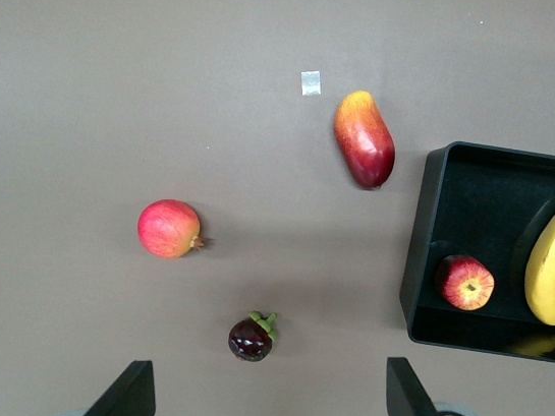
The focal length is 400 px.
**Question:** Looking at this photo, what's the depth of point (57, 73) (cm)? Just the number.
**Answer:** 54.7

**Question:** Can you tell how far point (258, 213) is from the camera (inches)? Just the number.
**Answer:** 21.8

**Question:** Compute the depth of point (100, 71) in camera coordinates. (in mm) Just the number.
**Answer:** 541

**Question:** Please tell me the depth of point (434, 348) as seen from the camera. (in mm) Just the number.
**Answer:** 566

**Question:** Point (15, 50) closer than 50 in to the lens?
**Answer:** yes

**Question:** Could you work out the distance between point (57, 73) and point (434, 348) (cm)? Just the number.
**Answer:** 65.5

